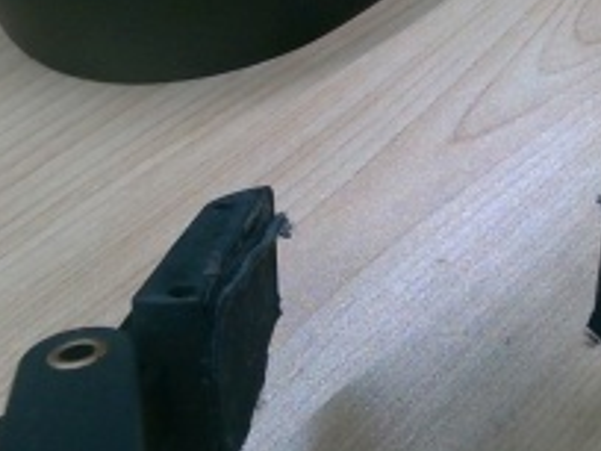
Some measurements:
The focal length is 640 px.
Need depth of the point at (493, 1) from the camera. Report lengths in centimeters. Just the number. 17.4
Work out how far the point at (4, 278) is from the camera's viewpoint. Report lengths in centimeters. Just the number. 15.5
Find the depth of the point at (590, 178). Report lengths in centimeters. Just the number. 13.5
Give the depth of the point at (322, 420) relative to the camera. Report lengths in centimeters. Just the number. 11.9
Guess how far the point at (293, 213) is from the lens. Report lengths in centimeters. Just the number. 14.7
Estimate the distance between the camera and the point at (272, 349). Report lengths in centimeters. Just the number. 12.9
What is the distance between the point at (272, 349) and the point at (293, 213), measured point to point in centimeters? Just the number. 3.3
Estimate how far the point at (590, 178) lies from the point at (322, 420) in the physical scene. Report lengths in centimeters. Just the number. 7.7
